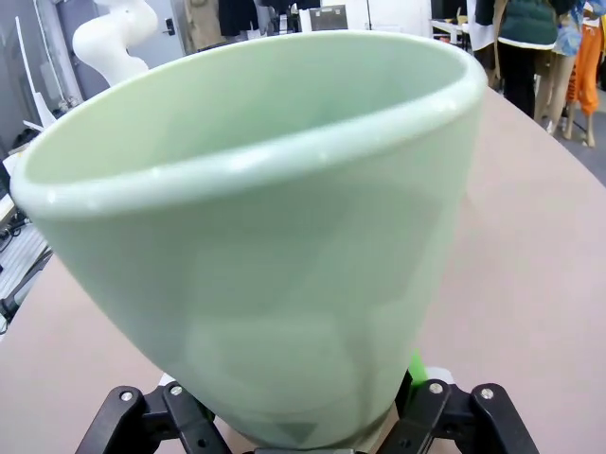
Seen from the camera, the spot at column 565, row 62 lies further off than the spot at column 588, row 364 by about 1.258 meters.
